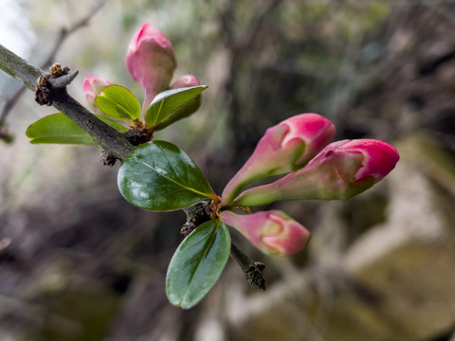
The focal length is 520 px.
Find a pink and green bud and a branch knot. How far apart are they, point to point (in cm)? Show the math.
Pink and green bud: at (331, 173), depth ~ 8.8 cm
Branch knot: at (52, 83), depth ~ 8.1 cm
Offset in the image plane ~ 4.7 cm
Depth offset = 8.8 - 8.1 = 0.7 cm
Straight-line distance = sqrt(offset in the image plane**2 + depth offset**2) = sqrt(4.7**2 + 0.7**2) = 4.8 cm
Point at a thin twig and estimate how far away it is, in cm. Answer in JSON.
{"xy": [249, 268], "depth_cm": 8.3}
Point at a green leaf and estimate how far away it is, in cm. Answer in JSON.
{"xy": [63, 131], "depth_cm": 9.4}
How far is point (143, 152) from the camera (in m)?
0.086
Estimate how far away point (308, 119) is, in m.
0.087
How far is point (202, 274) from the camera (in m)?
0.086
